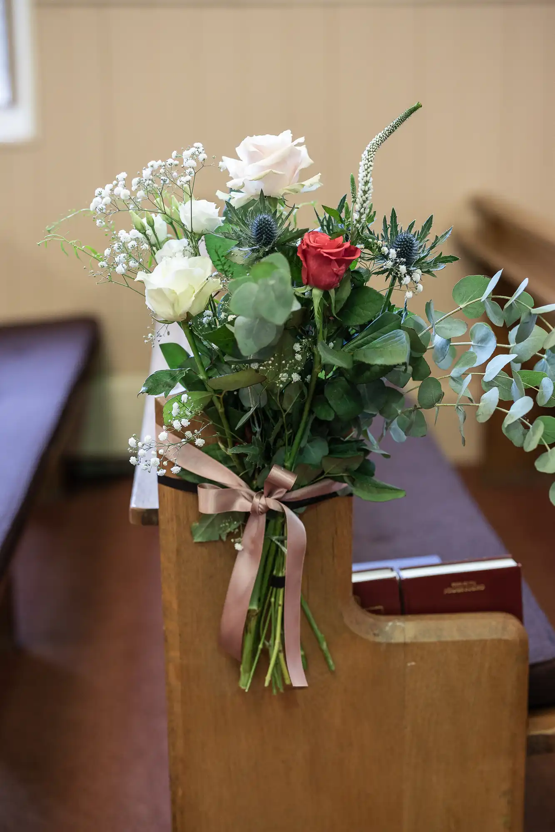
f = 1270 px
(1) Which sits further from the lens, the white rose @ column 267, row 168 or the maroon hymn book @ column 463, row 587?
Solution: The maroon hymn book
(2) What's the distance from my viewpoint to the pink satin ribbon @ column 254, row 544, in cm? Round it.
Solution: 112 cm
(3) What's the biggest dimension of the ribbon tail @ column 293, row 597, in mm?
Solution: 155 mm
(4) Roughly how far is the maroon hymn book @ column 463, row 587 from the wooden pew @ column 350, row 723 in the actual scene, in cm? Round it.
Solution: 18 cm
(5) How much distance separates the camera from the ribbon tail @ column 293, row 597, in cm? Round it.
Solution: 112 cm
